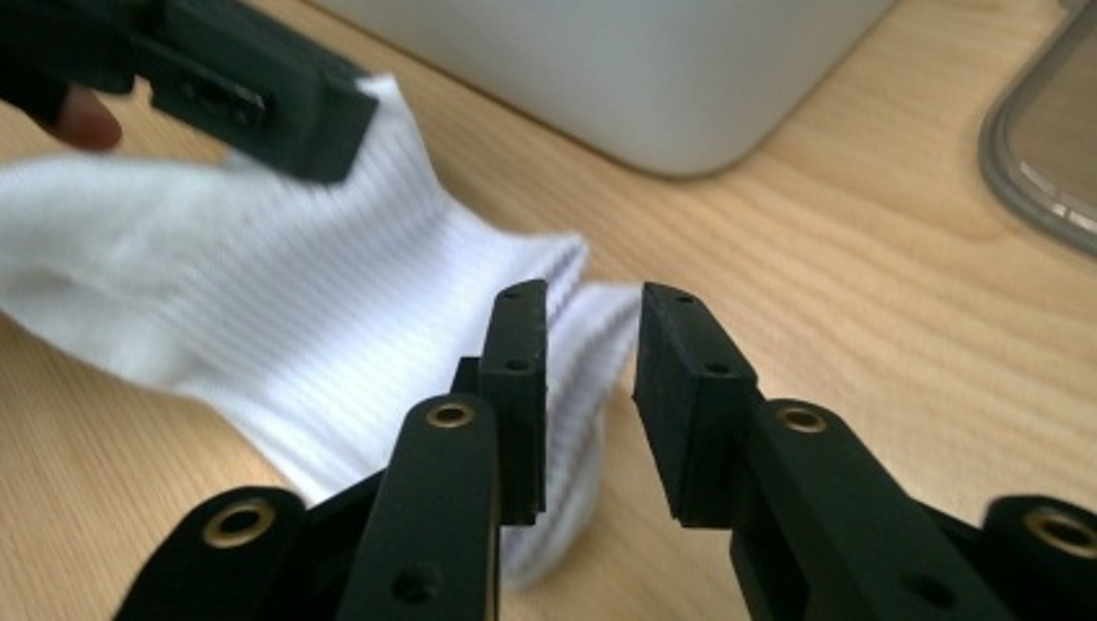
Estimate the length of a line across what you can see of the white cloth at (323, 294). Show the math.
Real span: about 9.1 cm
Endpoints: (241, 429), (420, 137)
Span in pixels = sqrt((420 - 241)^2 + (429 - 137)^2) = 342 px
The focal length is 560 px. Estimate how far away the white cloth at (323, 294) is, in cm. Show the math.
Depth = focal length * real span / span in pixels = 560 * 9.1 / 342 = 14.9 cm
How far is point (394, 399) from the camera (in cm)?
14.0
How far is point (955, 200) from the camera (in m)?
0.163
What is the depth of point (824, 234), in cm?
16.2
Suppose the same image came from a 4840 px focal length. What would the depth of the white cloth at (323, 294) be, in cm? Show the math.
Depth = focal length * real span / span in pixels = 4840 * 9.1 / 342 = 128.8 cm
